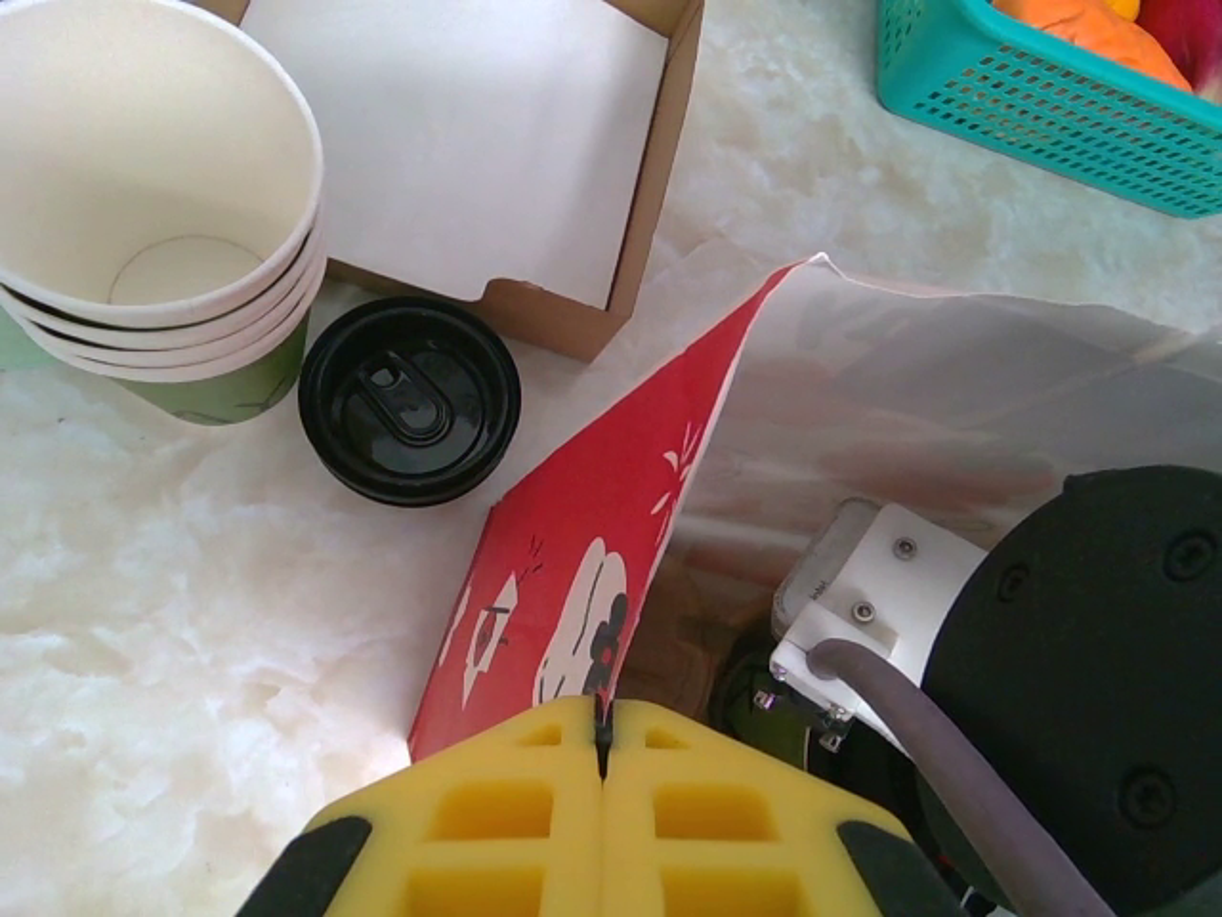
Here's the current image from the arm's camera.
What does the loose black lid measure across? Reply in plain English.
The width of the loose black lid is 8.9 cm.
Judging from the image, how far is the open cardboard box seen at x=659, y=191 from the loose black lid seen at x=409, y=400? Reply in plain English.
The actual distance between the open cardboard box and the loose black lid is close to 15.2 cm.
Estimate the camera's range to the open cardboard box. Reply in plain English.
From where the picture was taken, the open cardboard box is about 35.4 cm away.
